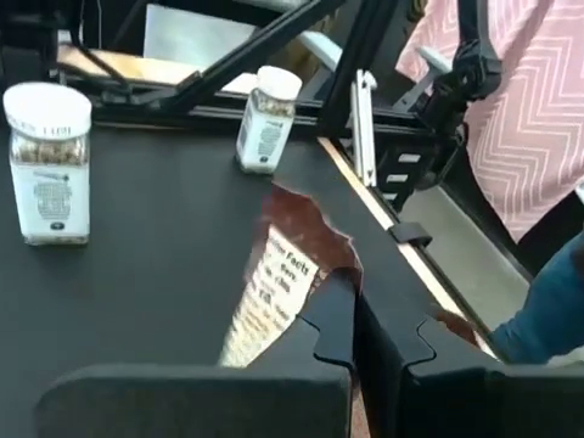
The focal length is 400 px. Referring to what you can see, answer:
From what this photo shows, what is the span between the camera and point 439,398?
0.155 ft

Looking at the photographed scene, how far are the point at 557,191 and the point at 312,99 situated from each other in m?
1.68

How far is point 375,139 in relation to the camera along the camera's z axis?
2.006 ft

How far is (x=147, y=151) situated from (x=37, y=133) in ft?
0.60

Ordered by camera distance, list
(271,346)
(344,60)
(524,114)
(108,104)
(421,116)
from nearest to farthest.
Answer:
(271,346)
(108,104)
(344,60)
(421,116)
(524,114)

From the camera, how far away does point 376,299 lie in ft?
0.27

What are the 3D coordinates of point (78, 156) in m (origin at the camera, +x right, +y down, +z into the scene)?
(-0.135, -0.040, 0.257)

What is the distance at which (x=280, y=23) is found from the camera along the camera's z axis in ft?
1.45

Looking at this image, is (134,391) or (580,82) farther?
(580,82)

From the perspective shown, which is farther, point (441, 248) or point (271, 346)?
point (441, 248)

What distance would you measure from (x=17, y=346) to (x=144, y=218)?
0.14 m

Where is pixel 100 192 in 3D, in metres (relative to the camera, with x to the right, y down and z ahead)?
(-0.169, -0.023, 0.357)

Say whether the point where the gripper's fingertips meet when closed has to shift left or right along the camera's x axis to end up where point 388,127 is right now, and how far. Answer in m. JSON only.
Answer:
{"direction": "right", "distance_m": 0.141}

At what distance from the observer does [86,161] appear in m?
0.27

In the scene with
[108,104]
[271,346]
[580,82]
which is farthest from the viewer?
[580,82]

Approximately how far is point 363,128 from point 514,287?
175.1 cm

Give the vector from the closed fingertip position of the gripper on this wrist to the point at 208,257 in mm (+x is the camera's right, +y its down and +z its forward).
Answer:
(-87, 13, 231)

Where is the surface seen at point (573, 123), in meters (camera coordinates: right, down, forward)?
(1.267, -0.430, 1.694)

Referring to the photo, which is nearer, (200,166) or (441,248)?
(200,166)

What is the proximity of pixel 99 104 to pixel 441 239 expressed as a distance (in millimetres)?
1869

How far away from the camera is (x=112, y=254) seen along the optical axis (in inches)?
12.30

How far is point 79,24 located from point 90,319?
29.0cm

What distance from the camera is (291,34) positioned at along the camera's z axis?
449 millimetres

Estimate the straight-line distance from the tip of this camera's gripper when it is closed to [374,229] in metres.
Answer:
0.35

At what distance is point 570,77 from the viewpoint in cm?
170.3

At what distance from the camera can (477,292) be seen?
1765 mm

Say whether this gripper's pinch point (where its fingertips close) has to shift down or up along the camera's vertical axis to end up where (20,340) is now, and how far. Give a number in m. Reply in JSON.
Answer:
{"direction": "down", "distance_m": 0.053}
